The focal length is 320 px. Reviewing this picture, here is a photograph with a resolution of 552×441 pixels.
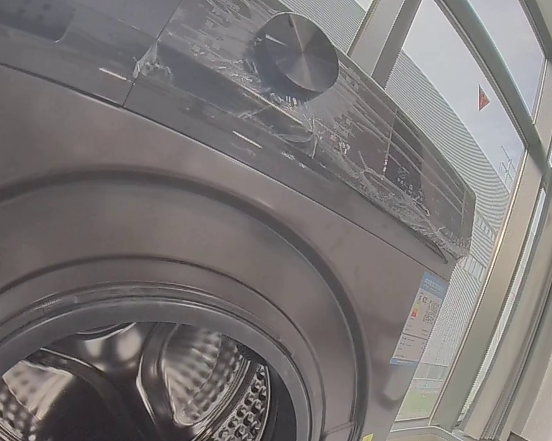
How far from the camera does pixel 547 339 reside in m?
1.637

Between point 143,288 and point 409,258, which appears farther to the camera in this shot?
point 409,258

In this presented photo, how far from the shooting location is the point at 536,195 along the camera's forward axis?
169.6 cm

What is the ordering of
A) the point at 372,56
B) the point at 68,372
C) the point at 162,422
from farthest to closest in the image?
the point at 372,56 → the point at 162,422 → the point at 68,372

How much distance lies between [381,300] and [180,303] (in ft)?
0.627

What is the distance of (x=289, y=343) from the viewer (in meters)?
0.258

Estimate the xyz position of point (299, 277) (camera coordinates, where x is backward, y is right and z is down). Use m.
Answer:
(-0.254, 0.018, 0.045)

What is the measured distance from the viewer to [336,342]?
0.280 metres

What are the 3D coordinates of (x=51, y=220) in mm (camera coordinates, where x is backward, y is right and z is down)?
(-170, -126, -7)

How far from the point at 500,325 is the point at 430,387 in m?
0.611

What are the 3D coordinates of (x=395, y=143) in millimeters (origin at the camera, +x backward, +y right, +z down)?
(-284, 104, -73)

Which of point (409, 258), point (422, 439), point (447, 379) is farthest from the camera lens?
point (447, 379)

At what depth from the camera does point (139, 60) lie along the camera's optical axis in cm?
17.7

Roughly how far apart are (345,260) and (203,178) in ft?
0.435

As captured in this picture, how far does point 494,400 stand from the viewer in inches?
58.32

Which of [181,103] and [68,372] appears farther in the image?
[68,372]

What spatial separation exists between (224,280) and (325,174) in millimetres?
107

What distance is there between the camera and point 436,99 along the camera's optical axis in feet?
4.177

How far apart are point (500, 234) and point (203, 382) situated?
2.006 m

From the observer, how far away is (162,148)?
0.631 ft

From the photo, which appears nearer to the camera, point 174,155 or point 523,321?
point 174,155

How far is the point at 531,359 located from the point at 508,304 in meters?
0.535

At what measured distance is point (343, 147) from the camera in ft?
0.807
